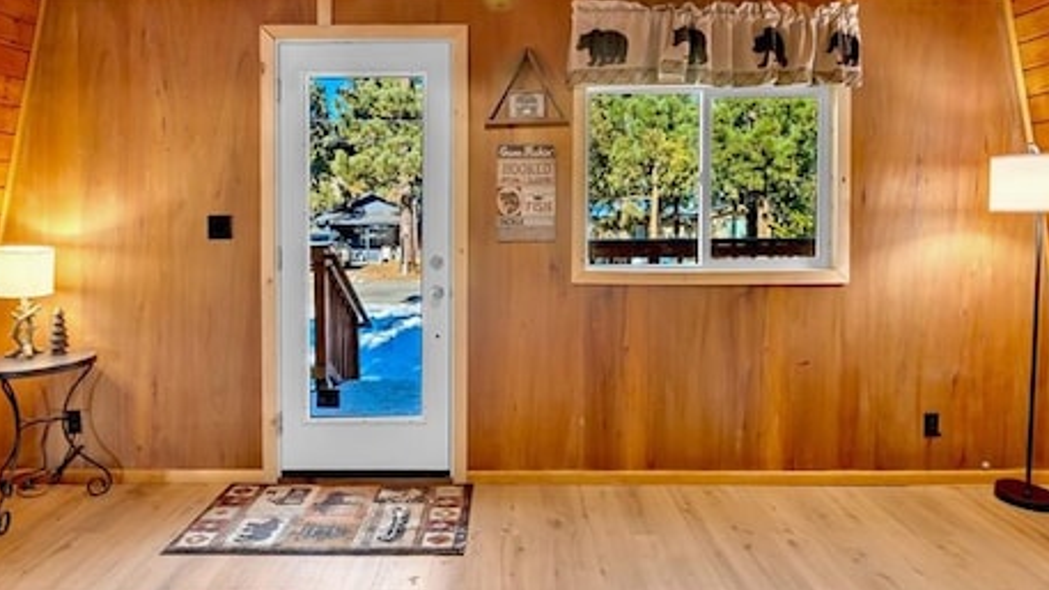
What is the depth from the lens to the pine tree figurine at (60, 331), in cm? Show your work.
Edge pixels: (59, 307), (59, 355)
Physical size across the line of sight ≈ 22.6 cm
Size in the image = 355 - 307 = 48 px
Focal length ≈ 720 px
Depth = focal length × physical size / size in the image = 720 × 22.6 / 48 = 339.0 cm
